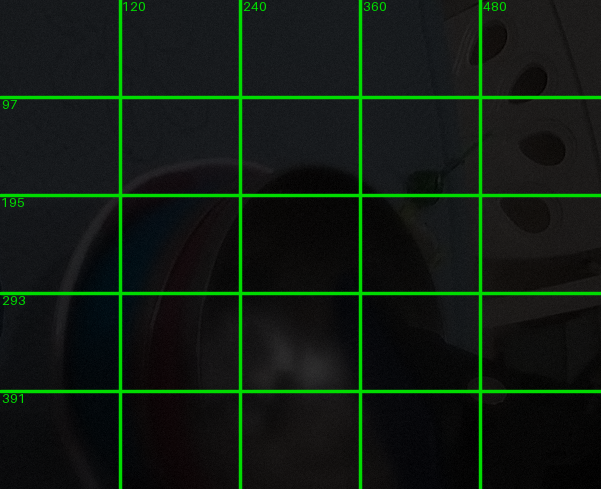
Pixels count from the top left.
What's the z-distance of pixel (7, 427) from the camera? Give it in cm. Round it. about 16 cm
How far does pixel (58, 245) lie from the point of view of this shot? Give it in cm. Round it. about 18 cm
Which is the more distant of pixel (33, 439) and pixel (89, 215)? pixel (89, 215)
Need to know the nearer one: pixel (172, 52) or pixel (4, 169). pixel (4, 169)
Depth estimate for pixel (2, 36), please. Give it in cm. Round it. about 18 cm
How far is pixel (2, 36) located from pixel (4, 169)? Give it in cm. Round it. about 5 cm
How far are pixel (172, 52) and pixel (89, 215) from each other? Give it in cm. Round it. about 9 cm
